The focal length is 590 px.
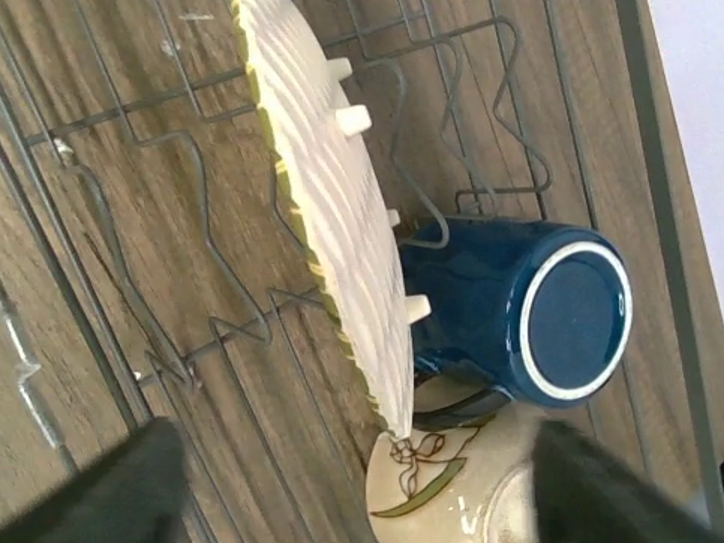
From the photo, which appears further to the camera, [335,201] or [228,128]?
[228,128]

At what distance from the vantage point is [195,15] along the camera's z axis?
0.262m

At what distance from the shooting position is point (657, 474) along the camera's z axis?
1.581 ft

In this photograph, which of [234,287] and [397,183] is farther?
[397,183]

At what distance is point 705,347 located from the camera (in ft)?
1.622

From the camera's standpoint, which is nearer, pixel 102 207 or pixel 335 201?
pixel 335 201

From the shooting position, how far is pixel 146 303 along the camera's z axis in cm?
26.9

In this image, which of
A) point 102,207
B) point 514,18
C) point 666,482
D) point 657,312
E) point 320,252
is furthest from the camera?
point 666,482

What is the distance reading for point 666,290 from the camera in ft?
1.504

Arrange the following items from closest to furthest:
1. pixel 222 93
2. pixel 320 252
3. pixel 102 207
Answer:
1. pixel 320 252
2. pixel 102 207
3. pixel 222 93

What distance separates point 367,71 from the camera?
1.014 ft

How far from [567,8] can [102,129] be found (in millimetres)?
297

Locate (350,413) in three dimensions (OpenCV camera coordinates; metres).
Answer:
(-0.007, 0.079, 0.331)

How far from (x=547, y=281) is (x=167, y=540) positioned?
0.643 ft

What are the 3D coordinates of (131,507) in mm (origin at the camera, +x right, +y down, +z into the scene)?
(-28, 29, 71)

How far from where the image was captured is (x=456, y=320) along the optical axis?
26.4 cm

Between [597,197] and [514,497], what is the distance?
0.732 ft

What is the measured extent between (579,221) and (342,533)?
0.825ft

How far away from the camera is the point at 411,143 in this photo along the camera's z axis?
12.93 inches

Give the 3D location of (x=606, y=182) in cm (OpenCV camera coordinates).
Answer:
(17.2, -6.3, 41.1)

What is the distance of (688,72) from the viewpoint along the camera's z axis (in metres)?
0.415

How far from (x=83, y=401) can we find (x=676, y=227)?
11.02 inches

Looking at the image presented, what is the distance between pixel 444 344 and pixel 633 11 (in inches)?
6.51
